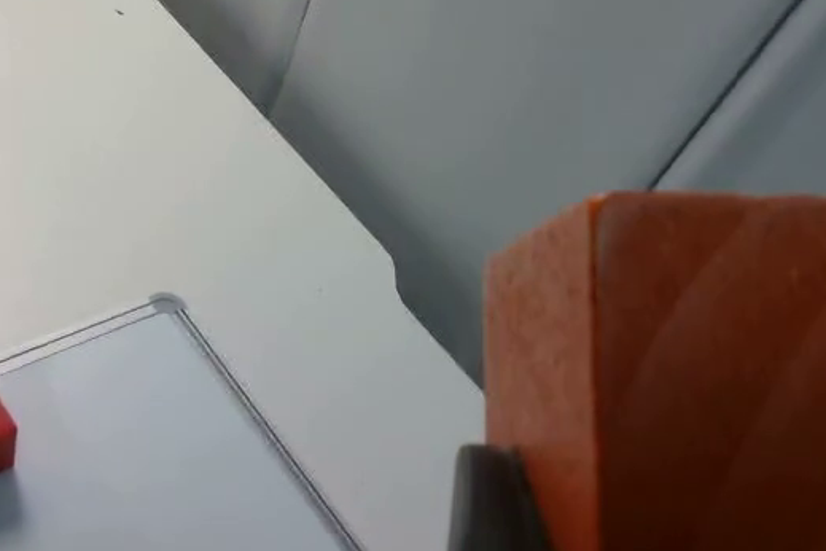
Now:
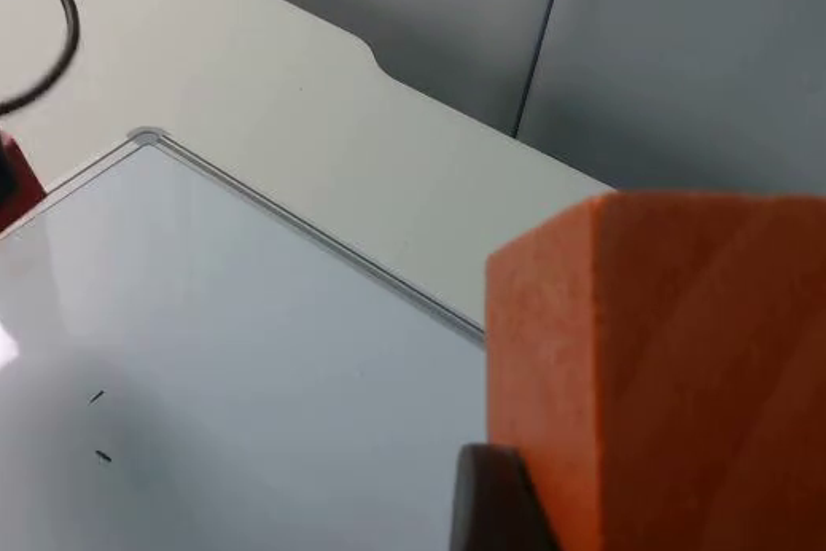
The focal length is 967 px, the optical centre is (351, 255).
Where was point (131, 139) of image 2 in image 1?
[151, 302]
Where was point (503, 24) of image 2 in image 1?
hidden
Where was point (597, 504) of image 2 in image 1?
on the gripper
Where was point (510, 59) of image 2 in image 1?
hidden
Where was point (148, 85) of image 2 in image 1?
[186, 248]
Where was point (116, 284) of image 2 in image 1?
[89, 453]
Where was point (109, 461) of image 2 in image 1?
out of view
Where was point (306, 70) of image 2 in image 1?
[330, 276]
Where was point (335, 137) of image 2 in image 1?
[333, 355]
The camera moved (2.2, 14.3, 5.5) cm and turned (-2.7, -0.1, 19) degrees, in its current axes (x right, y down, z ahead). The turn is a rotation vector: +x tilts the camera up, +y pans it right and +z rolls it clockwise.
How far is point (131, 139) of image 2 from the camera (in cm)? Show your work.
Match in image 1: (151, 302)
Lens distortion: small
Corrected for the turn = (151, 302) rotated by (2.7, 0.1, -19) degrees = (172, 319)
Parallax in y = 319 − 139 = 180 px
Pixels from centre = 319 − 255 = 64 px
Depth = (focal length × move down − pixels from centre × move ahead) / parallax = (967 × 14.3 − 64 × 5.5) / 180 = (13828.1 − 352) / 180 = 13476.1 / 180 = 74.9 cm
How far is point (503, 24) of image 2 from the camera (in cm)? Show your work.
Match in image 1: hidden, so can't triangulate
Depth ≈ 83.1 cm
